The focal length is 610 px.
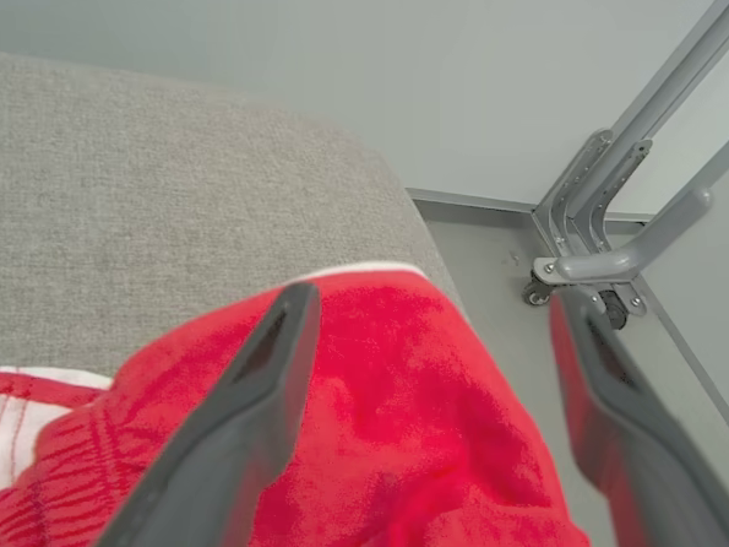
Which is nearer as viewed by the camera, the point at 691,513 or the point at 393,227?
the point at 691,513

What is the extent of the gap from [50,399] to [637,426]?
0.164 m

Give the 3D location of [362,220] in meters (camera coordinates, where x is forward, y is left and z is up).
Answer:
(0.305, 0.001, 0.027)

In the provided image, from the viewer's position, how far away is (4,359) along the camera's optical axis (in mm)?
195

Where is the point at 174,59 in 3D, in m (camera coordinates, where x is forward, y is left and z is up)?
(0.597, 0.180, 0.206)

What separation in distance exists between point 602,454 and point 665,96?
0.778 meters

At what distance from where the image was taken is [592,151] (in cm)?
78.8

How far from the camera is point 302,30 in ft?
1.958

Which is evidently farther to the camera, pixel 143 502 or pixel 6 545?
pixel 6 545

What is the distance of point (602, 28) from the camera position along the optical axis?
652 millimetres

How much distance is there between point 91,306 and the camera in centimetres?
21.8

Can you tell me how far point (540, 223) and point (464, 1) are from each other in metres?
0.375

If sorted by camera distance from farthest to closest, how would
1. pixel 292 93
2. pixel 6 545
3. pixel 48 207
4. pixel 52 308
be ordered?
pixel 292 93, pixel 48 207, pixel 52 308, pixel 6 545

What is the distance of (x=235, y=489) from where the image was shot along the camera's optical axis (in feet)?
0.244

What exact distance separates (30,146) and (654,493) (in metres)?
0.267

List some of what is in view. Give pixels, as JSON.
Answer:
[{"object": "garment", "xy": [395, 521]}, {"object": "caster", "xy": [616, 310]}]

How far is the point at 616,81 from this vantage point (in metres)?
0.718

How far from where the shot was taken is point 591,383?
0.082 m
